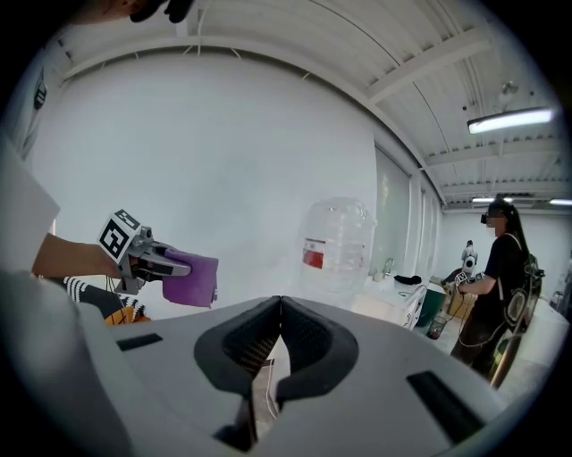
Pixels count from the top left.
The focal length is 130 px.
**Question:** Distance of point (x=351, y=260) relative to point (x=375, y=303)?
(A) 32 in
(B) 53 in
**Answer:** A

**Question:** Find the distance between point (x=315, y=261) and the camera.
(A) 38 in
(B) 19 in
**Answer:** B

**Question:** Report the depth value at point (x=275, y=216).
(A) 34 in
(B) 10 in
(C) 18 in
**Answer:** A

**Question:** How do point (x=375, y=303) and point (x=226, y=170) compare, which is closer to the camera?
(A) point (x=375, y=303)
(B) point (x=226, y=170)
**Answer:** B

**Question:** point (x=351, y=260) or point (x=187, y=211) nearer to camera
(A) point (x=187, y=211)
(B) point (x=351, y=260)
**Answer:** B

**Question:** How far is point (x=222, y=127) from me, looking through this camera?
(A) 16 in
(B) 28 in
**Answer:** B

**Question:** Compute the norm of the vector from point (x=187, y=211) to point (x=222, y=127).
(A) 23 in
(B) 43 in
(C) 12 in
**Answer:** A

